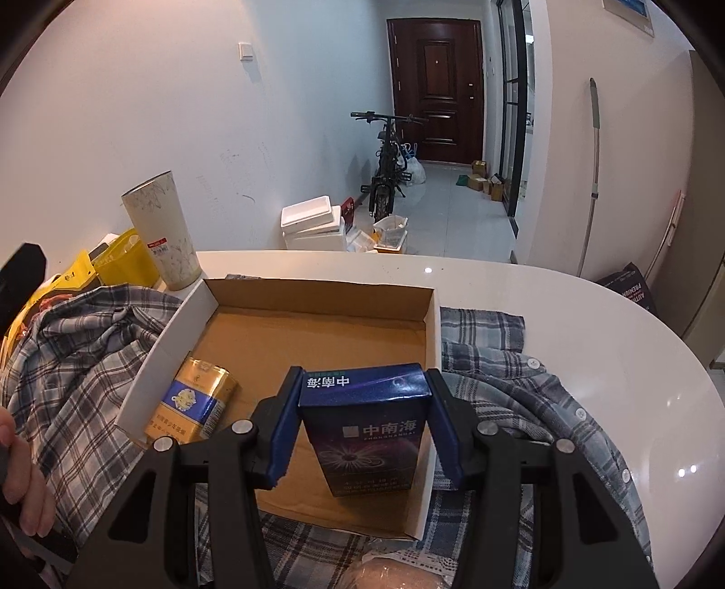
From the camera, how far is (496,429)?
7.3 centimetres

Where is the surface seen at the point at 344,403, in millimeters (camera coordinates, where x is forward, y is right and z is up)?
(97, -6, -37)

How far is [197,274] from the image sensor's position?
0.372 m

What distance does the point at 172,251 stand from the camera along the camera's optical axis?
0.319 m

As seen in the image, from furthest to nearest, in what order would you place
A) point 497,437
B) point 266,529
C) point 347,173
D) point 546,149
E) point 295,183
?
point 347,173 → point 295,183 → point 546,149 → point 266,529 → point 497,437

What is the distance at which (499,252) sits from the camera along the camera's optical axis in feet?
5.611

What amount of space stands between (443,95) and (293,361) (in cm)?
392.4

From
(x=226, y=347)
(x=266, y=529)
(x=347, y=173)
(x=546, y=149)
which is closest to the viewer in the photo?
(x=266, y=529)

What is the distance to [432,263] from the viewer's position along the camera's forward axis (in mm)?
350

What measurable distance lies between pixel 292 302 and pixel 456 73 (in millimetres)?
3909

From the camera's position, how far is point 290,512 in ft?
0.440

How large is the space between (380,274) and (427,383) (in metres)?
0.243

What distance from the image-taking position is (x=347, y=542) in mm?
127

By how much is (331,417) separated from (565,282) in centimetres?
35.2

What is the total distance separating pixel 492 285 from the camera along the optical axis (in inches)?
12.06

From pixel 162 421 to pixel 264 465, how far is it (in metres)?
0.177

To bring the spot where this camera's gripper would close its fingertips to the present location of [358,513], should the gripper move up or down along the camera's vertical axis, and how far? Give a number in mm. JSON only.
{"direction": "down", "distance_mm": 96}

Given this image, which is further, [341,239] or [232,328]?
[341,239]

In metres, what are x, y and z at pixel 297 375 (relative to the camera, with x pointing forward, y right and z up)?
(0.109, -0.026, -0.030)

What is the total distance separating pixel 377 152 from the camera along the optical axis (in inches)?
107.68

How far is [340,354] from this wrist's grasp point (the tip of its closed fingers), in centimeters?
10.4

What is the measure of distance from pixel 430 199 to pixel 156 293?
2529mm

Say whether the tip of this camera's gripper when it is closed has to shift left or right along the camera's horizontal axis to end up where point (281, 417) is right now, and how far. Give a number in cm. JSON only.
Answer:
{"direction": "left", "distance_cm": 2.7}

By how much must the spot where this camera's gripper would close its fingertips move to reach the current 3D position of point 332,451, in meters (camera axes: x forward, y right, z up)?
(-0.017, -0.014, -0.031)

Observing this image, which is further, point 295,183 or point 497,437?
point 295,183

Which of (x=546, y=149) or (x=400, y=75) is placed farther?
(x=400, y=75)

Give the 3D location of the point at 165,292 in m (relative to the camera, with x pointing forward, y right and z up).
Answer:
(0.357, -0.305, 0.017)
